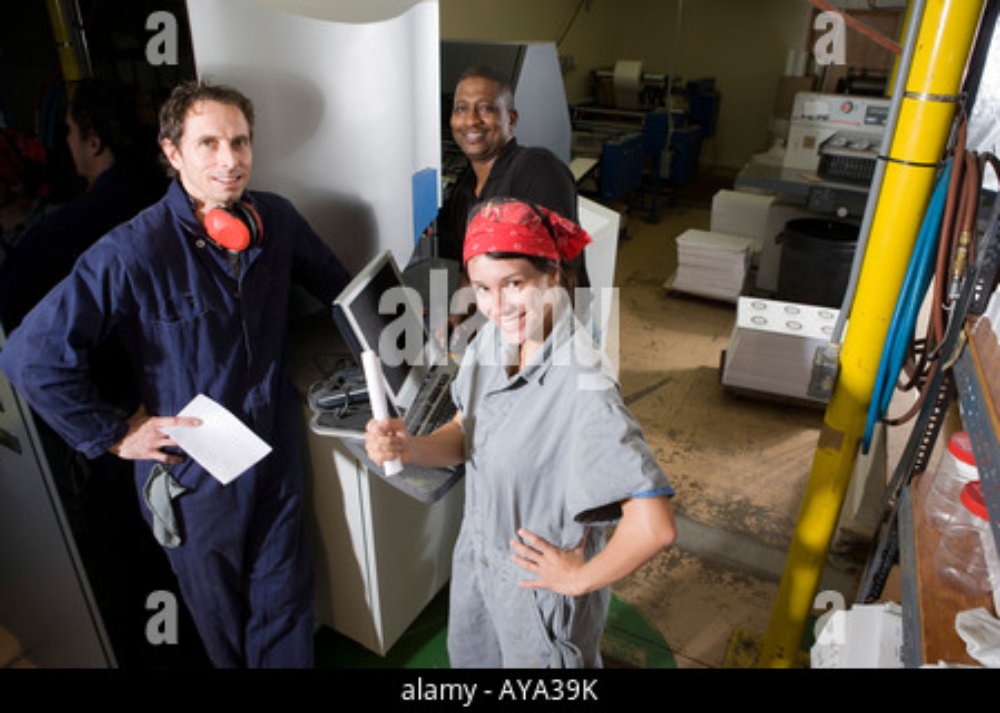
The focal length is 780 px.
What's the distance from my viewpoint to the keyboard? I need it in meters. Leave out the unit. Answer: 1.9
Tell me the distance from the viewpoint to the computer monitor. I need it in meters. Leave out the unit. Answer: 1.9
